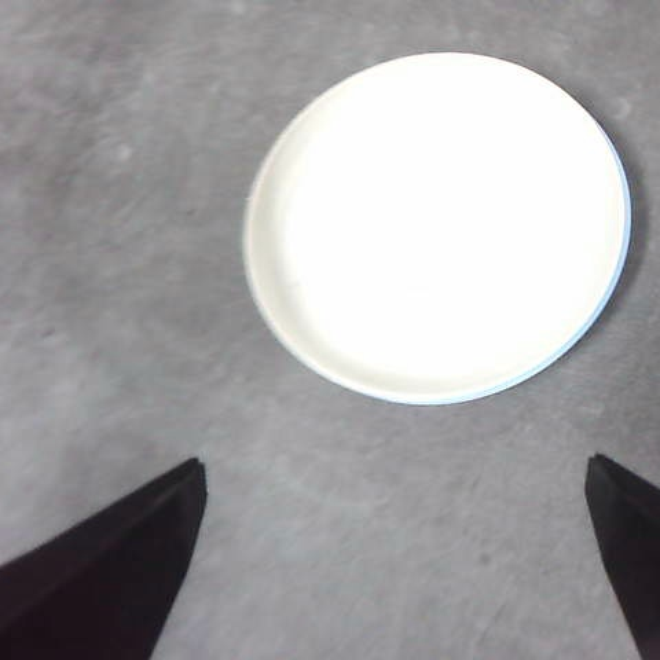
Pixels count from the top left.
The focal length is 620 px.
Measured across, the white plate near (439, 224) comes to 21 centimetres.
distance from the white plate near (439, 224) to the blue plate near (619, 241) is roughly 10 centimetres
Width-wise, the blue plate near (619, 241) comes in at 22 centimetres.
